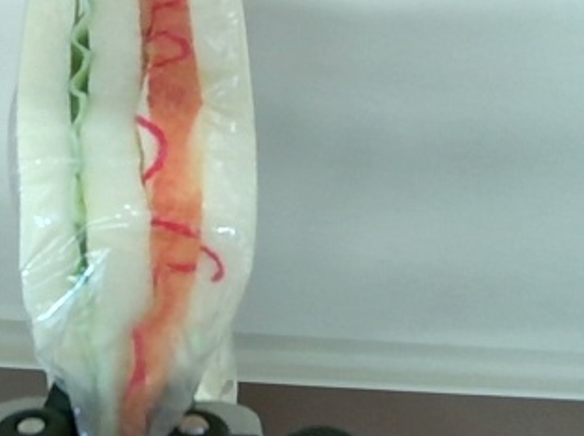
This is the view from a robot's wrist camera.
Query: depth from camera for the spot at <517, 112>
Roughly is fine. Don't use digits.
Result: three hundred five millimetres
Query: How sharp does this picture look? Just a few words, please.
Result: Slightly soft and grainy
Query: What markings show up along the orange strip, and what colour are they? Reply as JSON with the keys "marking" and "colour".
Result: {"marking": "curved, squiggly lines", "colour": "red"}
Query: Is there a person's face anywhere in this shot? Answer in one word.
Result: No
